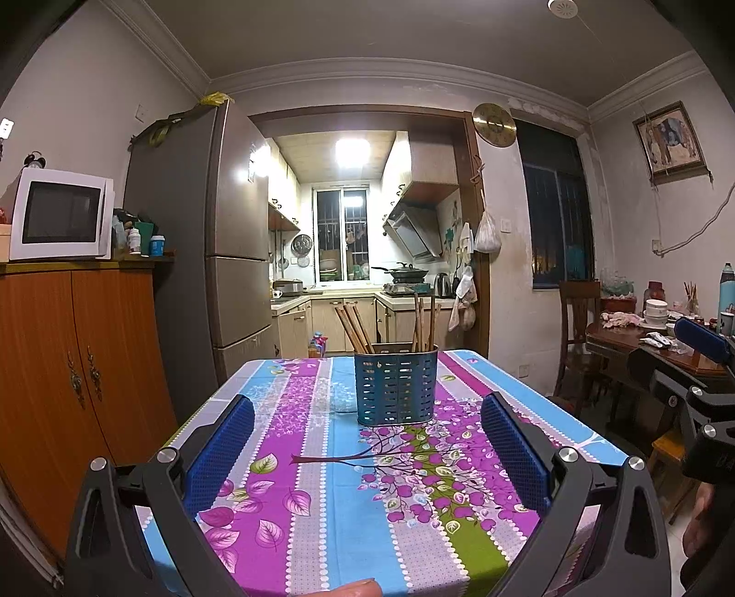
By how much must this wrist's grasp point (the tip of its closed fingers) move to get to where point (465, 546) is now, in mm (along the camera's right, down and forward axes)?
(105, 213, 79)

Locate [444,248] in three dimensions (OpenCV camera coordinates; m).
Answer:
(0.691, -0.565, 2.384)

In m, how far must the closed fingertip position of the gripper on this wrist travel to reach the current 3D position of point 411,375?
0.36

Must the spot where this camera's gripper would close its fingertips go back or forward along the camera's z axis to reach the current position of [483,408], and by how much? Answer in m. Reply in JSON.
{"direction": "back", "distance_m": 0.022}

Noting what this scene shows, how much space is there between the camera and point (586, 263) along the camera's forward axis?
5.965 ft

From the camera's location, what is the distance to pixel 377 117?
1.57 metres

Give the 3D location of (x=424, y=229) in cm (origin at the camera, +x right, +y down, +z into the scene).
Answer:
(53.4, -75.6, 247.8)

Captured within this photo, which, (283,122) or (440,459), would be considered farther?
(283,122)

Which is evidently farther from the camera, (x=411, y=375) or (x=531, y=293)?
(x=531, y=293)

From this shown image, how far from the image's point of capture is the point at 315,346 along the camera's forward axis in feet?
9.77

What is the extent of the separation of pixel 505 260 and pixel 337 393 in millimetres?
1482

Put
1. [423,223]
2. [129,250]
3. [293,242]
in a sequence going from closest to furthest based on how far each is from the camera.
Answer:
[129,250] < [423,223] < [293,242]

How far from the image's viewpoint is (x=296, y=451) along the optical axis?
412 mm

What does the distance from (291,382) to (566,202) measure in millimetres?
2326

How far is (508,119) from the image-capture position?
148.0cm

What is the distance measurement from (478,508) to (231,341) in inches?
40.37

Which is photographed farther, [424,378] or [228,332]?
[228,332]

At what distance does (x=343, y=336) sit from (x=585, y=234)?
2.85 meters

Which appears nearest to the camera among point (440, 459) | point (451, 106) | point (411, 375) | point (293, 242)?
point (440, 459)

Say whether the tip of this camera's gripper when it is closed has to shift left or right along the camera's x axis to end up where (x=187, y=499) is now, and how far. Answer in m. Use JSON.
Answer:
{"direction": "left", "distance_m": 0.051}

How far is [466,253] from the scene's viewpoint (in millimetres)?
1724

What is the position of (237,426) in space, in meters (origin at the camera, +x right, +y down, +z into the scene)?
(-0.050, 0.044, 0.095)

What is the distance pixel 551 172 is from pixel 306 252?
304.4 centimetres

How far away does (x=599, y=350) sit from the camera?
87.0 centimetres

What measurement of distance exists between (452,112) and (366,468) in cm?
203.3

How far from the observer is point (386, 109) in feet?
4.89

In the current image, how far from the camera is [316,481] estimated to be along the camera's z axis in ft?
1.11
